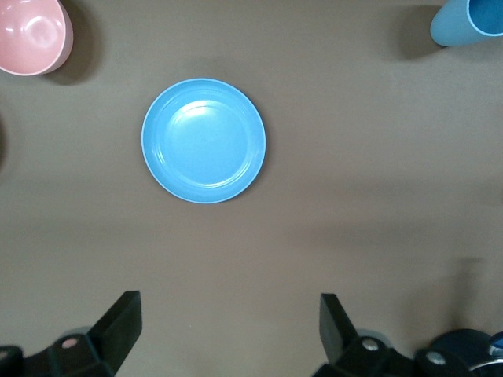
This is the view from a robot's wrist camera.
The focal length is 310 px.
vertically in the picture, does the blue plate located at <203, 135> go down or up to reach the pink bowl located at <35, 27>?
[A] down
[B] up
B
The pink bowl located at <35, 27>: which way does the blue plate located at <203, 135> have to move to get there, right or left?
[A] left
[B] right
A
Would the blue plate located at <203, 135> turn out narrow enough for fingers spreading to 0.095 m?
[A] Yes
[B] No
B
